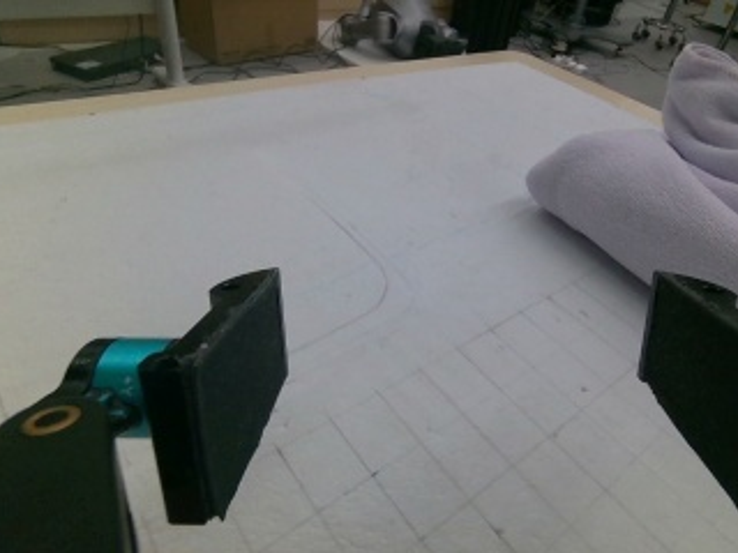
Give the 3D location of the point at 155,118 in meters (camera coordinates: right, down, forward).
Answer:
(-0.132, -0.099, 0.324)

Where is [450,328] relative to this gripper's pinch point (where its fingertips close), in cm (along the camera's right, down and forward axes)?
(1.4, 1.4, 9.4)

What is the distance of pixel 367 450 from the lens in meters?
0.162

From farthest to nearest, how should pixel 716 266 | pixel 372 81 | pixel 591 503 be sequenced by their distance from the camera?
pixel 372 81
pixel 716 266
pixel 591 503

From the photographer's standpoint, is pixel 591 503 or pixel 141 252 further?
pixel 141 252

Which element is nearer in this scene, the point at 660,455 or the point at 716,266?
the point at 660,455

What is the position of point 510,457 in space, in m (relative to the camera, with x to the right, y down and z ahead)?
(0.047, 0.060, 0.163)

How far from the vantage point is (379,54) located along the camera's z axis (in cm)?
241.2

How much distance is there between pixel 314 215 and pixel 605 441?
16.8cm

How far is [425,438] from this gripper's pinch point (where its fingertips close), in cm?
7.2

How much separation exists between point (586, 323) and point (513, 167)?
0.144 meters

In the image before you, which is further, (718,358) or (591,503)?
(591,503)

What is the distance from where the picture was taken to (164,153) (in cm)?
29.3

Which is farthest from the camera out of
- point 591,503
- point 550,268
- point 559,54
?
point 559,54

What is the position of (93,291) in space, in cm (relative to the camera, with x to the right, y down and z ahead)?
(-10.8, 0.6, 20.7)

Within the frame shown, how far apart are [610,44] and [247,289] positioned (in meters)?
3.737

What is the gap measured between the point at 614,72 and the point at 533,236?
299.0 centimetres

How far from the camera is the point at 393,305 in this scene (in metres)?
0.214

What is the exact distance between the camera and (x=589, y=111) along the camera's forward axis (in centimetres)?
42.1

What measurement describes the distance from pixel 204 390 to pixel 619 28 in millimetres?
4171

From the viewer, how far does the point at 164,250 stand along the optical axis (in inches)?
9.04

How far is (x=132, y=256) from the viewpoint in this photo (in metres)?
0.224

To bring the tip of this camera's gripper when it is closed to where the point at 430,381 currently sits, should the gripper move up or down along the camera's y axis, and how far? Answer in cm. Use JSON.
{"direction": "down", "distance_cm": 3.1}

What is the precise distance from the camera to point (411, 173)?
0.992ft

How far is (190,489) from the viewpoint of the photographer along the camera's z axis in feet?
0.228

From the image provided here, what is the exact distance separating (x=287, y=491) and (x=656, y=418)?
0.135 meters

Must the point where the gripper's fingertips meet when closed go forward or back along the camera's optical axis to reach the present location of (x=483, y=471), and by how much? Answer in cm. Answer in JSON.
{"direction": "forward", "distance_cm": 4.6}
